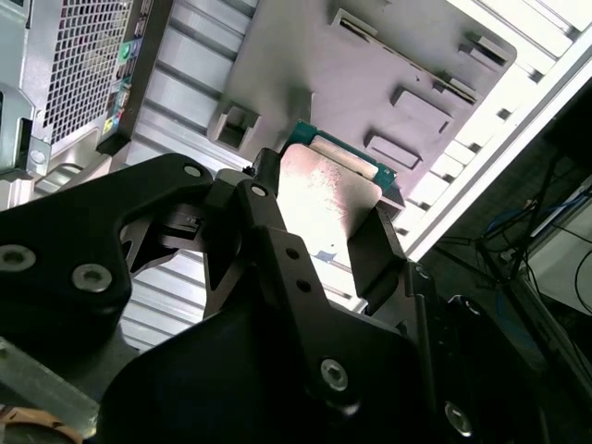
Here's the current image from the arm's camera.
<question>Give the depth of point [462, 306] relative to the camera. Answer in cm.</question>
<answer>11.3 centimetres</answer>
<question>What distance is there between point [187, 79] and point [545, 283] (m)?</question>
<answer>1.512 metres</answer>
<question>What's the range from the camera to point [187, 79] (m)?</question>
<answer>0.343 metres</answer>
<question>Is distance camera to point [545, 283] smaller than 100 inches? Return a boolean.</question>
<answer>True</answer>
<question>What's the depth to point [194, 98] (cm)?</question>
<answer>35.3 centimetres</answer>
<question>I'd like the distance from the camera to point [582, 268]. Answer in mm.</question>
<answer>1325 millimetres</answer>
